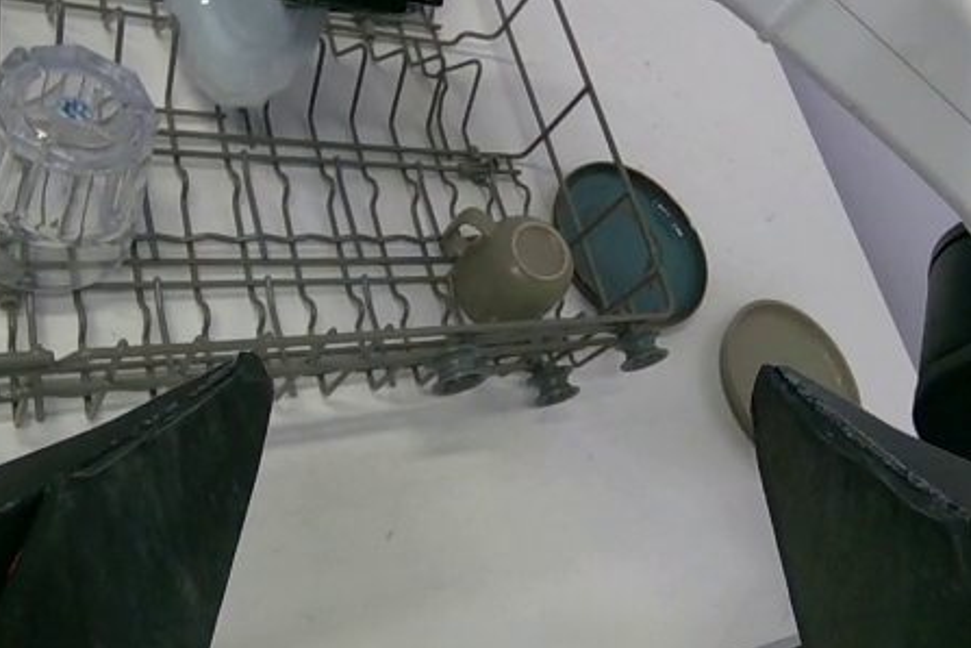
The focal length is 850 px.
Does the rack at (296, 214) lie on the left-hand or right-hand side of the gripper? That's left.
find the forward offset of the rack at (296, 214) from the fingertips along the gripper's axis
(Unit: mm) Close to 271 mm.
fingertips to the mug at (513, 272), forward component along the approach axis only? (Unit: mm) 241 mm or so.
